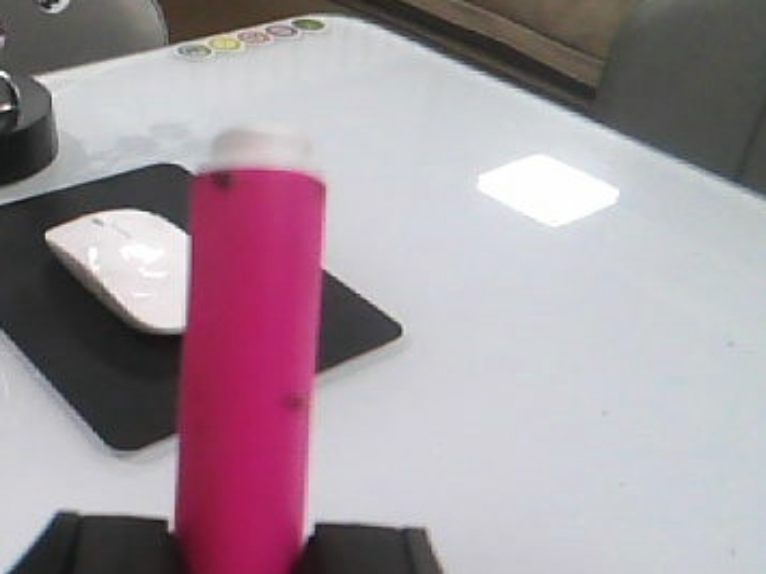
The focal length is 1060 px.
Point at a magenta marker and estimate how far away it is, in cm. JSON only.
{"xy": [262, 197], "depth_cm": 10.5}
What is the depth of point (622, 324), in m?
0.526
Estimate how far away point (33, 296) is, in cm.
50.8
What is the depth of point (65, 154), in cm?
63.3
